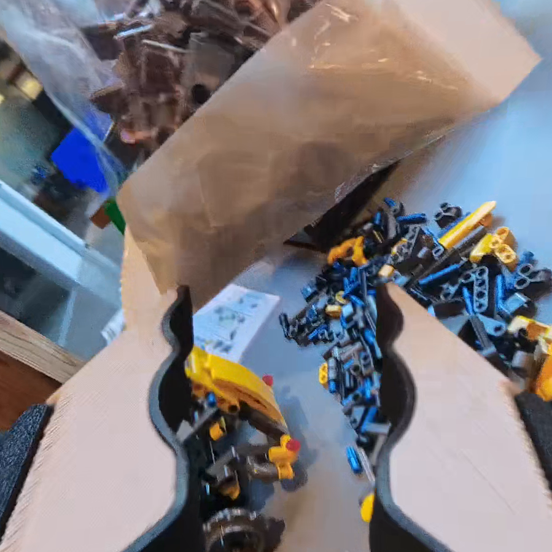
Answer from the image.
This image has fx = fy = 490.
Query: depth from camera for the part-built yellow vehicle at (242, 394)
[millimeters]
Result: 268 mm
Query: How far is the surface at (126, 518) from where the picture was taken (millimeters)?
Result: 66 mm
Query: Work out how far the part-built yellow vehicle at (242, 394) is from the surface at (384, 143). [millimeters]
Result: 172 mm
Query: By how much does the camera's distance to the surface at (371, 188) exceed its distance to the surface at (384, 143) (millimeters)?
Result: 280 mm
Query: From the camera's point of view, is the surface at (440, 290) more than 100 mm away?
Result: yes
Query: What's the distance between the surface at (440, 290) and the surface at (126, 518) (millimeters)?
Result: 251 mm
